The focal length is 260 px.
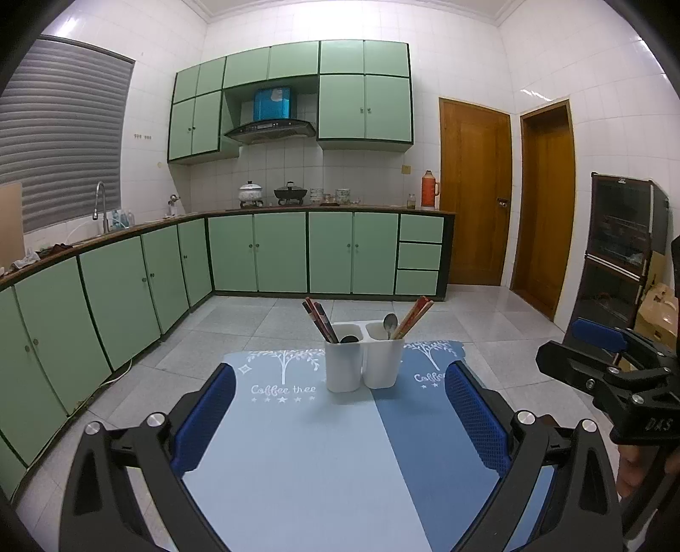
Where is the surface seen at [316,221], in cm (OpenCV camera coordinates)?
(-18.0, -53.7, 201.4)

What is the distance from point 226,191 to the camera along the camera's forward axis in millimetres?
2456

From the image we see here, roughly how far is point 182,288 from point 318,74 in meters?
2.08

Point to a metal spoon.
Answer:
[390,323]

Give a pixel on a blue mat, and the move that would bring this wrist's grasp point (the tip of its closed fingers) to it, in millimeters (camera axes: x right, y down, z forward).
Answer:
(306, 450), offset (-51, 218, 218)

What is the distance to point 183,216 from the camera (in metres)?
1.90

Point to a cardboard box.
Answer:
[659, 310]

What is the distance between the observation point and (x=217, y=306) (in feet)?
6.73

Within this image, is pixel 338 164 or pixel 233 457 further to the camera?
pixel 338 164

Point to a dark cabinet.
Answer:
(616, 251)

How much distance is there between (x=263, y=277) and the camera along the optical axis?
2.21 meters

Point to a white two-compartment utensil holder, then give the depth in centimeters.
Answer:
[369,362], 47.2 centimeters

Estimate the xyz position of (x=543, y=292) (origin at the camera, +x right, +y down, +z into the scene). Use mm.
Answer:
(2067, 40, 2046)

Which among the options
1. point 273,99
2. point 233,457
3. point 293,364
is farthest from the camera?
point 273,99

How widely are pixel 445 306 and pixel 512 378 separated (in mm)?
1004

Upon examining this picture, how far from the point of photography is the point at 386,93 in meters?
1.68

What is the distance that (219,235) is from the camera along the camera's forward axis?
6.867ft

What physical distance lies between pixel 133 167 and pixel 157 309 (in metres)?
1.30

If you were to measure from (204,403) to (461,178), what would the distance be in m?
2.81

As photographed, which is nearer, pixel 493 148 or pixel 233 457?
pixel 233 457

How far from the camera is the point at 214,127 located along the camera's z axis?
6.020 ft

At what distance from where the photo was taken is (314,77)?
5.548 ft

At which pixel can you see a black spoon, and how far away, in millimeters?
(349, 339), 436 millimeters
